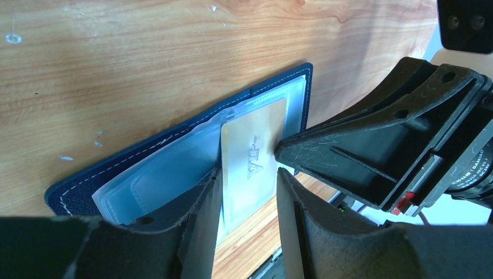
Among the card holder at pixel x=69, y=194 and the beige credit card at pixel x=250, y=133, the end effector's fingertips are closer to the beige credit card.
